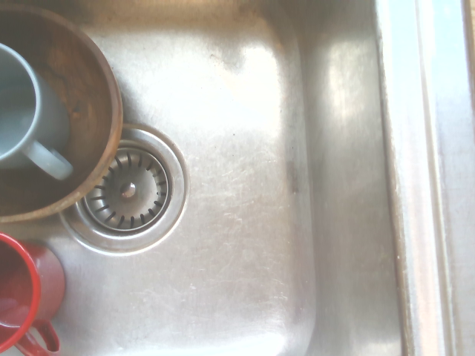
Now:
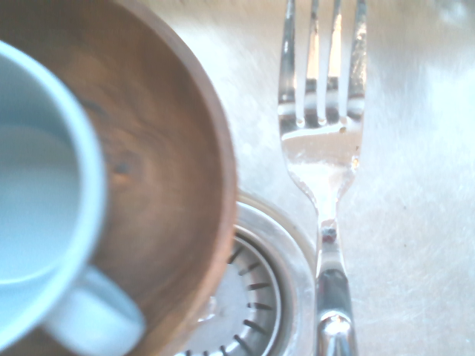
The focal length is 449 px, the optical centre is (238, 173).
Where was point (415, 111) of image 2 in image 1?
[230, 77]
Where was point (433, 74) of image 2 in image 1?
[241, 57]
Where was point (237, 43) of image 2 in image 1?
[131, 41]
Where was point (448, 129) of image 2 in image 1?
[248, 87]
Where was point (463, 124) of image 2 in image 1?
[257, 84]
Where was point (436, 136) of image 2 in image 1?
[241, 91]
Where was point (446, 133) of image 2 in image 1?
[247, 89]
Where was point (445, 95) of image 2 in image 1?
[247, 68]
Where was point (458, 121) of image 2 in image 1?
[254, 82]
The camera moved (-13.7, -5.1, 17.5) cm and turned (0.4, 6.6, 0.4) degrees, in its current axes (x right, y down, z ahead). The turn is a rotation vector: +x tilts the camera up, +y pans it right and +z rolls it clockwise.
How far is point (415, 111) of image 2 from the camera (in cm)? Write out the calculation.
Match in image 1: (230, 77)
Lens distortion: small
Without the rotation = (230, 77) rotated by (-0.4, -6.6, -0.4) degrees = (177, 80)
Disparity in x = 177 − 415 = -238 px
Pixels from centre = 177 − 238 = -61 px
Depth = (focal length × move right − pixels from centre × move ahead) ÷ disparity = (449 × (-13.7) − (-61) × 17.5) ÷ (-238) = (-6151.3 − (-1067.5)) ÷ (-238) = -5083.8 ÷ (-238) = 21.4 cm
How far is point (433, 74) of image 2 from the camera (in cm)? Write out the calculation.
Match in image 1: (241, 57)
Lens distortion: small
Without the rotation = (241, 57) rotated by (-0.4, -6.6, -0.4) degrees = (188, 60)
Disparity in x = 188 − 433 = -245 px
Pixels from centre = 188 − 238 = -50 px
Depth = (focal length × move right − pixels from centre × move ahead) ÷ disparity = (449 × (-13.7) − (-50) × 17.5) ÷ (-245) = (-6151.3 − (-875)) ÷ (-245) = -5276.3 ÷ (-245) = 21.5 cm
